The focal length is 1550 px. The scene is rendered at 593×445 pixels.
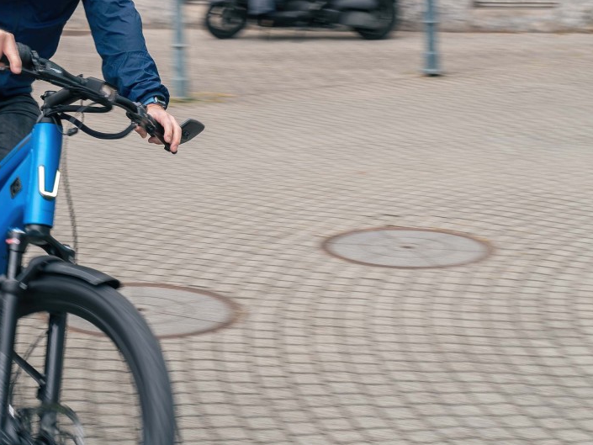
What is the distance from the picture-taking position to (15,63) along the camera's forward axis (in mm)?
3549

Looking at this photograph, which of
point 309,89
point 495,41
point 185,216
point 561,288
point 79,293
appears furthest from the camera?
point 495,41

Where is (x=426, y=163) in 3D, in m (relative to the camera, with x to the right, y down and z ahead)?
(0.83, -0.37, 9.79)

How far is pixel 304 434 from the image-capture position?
4.97 m

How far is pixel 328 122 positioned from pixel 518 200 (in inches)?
124

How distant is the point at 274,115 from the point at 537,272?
515cm

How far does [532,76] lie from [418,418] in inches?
364

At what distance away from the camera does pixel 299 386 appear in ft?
17.9

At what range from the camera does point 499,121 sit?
11.4 m

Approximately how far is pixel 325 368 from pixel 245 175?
12.8 feet

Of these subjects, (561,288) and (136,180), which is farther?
(136,180)

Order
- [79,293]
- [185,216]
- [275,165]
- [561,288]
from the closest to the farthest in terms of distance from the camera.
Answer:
[79,293] → [561,288] → [185,216] → [275,165]

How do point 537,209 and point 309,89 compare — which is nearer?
point 537,209

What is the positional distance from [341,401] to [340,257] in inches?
82.1

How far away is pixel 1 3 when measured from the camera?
4.18m

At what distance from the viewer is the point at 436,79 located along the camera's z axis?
13936 millimetres

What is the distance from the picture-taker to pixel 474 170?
953 centimetres

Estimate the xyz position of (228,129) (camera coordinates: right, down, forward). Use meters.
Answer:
(-0.49, -0.67, 11.28)

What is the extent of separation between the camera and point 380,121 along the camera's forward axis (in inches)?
455

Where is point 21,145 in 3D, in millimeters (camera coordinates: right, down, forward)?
(-662, -187, 3752)

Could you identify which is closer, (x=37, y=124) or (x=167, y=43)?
(x=37, y=124)

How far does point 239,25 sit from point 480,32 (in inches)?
115

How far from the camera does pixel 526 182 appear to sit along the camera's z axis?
360 inches
